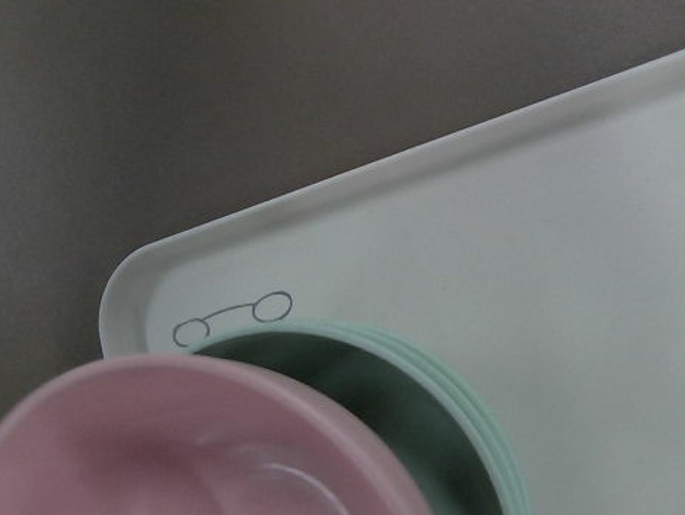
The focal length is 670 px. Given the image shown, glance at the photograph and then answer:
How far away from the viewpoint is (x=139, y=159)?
0.327m

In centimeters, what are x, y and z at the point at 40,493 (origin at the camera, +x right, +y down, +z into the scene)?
(-9.0, 7.1, 20.5)

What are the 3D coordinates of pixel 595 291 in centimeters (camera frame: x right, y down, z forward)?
(9.5, 1.3, 24.7)

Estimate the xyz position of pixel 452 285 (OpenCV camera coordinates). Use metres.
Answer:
(0.044, 0.011, 0.266)

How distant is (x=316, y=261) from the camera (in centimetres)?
28.8

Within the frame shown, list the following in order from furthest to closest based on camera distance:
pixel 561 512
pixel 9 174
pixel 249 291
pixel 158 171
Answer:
pixel 9 174 → pixel 158 171 → pixel 249 291 → pixel 561 512

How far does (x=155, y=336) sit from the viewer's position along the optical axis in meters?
0.312

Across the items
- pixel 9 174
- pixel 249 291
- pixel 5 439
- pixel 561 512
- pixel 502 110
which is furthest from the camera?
pixel 9 174

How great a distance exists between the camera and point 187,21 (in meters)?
0.326

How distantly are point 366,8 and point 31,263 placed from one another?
0.204 meters

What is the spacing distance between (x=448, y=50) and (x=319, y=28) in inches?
2.35

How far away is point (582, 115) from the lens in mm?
256

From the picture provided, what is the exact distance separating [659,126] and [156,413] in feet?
0.666

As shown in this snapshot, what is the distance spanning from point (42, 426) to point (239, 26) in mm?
197

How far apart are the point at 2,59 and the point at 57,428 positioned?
0.242m

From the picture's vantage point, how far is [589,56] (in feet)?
0.850

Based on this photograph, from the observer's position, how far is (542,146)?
260 millimetres

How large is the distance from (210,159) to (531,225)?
14.8cm

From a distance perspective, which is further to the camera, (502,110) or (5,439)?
(502,110)

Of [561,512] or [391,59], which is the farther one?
[391,59]

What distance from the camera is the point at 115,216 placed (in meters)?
0.328

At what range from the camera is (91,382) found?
0.191 metres
